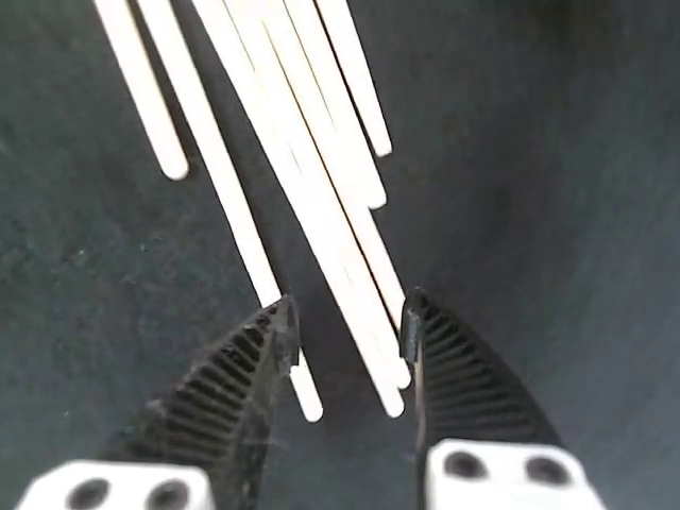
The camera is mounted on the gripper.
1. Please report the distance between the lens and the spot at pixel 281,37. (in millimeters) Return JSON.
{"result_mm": 113}
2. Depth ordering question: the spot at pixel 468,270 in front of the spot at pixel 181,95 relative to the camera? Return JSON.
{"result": false}
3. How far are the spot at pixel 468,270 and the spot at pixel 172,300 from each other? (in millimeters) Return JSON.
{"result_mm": 87}
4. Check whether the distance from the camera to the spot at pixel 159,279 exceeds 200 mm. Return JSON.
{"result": false}
